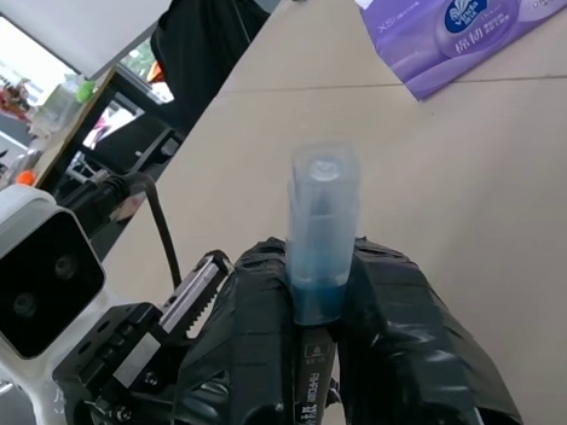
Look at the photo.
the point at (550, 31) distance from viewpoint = 0.277 m
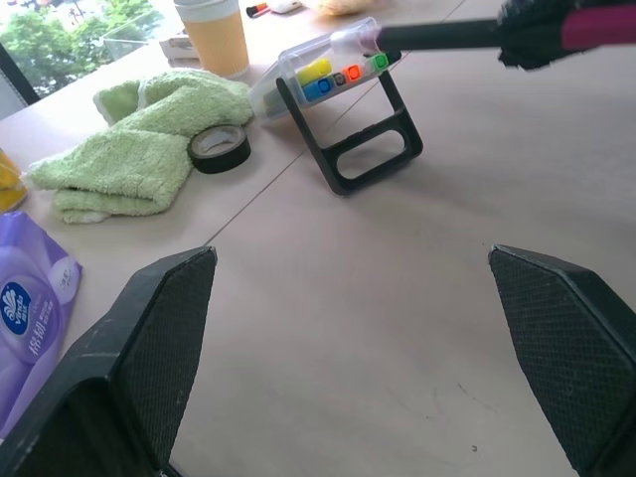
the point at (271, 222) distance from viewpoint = 0.277 m
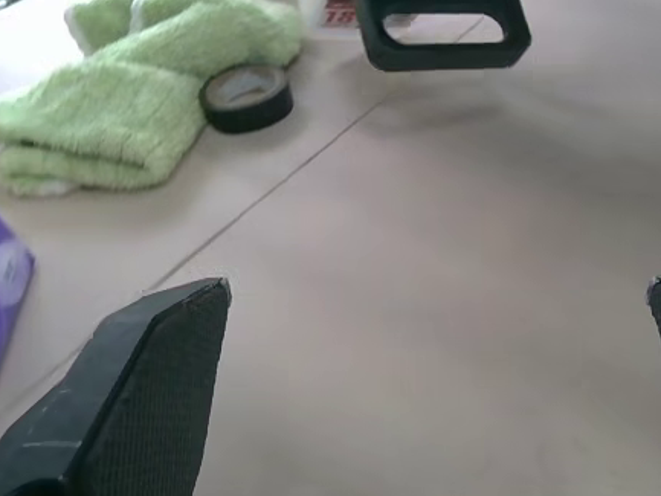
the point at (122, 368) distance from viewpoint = 0.068 m
